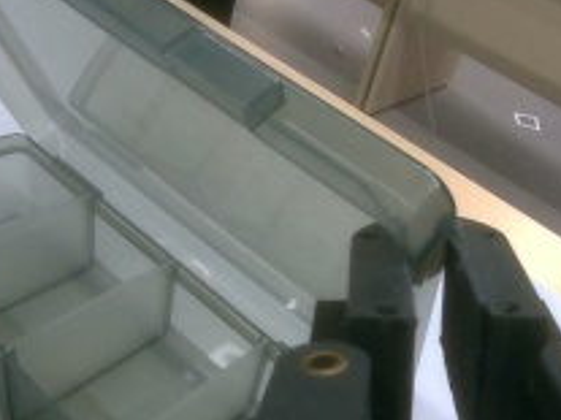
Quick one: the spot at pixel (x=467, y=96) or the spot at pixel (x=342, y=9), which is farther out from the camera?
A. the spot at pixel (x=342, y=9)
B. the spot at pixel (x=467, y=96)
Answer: A
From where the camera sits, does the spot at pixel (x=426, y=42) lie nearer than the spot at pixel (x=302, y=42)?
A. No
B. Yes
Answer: B
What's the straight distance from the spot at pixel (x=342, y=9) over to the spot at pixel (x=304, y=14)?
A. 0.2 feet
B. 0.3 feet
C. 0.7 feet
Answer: C
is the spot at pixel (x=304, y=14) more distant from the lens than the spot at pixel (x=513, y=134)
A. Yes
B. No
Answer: A
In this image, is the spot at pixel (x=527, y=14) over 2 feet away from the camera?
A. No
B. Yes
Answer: B
